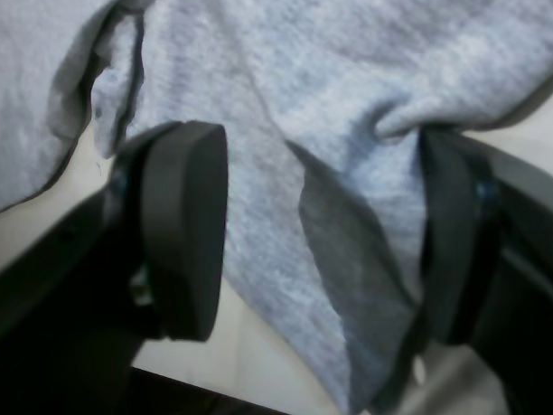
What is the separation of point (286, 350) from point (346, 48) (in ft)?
0.333

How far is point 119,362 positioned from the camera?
0.087 meters

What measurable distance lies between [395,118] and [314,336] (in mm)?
70

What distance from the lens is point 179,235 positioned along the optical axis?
8.4cm

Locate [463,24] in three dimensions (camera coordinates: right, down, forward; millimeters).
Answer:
(38, -37, 98)

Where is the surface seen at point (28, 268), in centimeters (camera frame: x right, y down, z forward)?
(-3.5, 0.9, 7.4)

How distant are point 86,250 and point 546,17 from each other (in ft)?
0.291

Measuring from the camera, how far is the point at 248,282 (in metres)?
0.162

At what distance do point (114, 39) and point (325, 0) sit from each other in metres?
0.107

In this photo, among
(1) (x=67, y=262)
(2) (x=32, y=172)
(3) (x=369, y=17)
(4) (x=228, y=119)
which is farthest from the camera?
(2) (x=32, y=172)

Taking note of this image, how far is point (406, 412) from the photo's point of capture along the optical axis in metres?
0.137

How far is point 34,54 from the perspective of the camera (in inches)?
10.01

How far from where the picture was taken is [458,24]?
0.099m

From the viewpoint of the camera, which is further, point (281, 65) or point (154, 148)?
point (281, 65)

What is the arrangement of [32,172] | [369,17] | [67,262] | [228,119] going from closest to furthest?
[67,262] → [369,17] → [228,119] → [32,172]

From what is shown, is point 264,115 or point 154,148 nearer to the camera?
point 154,148

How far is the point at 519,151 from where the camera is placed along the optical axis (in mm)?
98

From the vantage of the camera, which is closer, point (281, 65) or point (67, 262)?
point (67, 262)

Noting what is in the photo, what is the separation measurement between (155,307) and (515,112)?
0.080m

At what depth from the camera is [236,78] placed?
151 millimetres

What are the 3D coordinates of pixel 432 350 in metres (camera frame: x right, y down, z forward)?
(0.041, 0.037, 0.126)

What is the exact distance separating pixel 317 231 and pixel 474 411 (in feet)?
0.202

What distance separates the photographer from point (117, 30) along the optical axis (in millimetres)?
193
